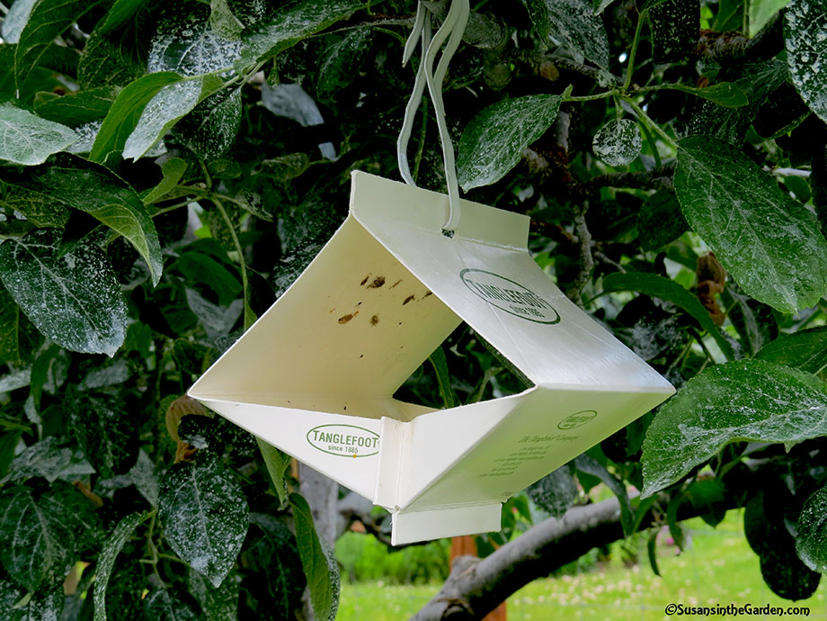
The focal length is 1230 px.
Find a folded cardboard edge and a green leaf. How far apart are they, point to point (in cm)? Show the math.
Folded cardboard edge: pixel (437, 213), depth ~ 48.2 cm
Green leaf: pixel (203, 514), depth ~ 56.9 cm
Gap across the image ~ 17.0 cm
Depth gap = 56.9 - 48.2 = 8.7 cm
Distance = sqrt(gap across the image**2 + depth gap**2) = sqrt(17.0**2 + 8.7**2) = 19.1 cm
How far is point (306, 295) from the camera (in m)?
0.48
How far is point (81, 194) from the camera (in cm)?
48.2
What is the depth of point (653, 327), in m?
0.66
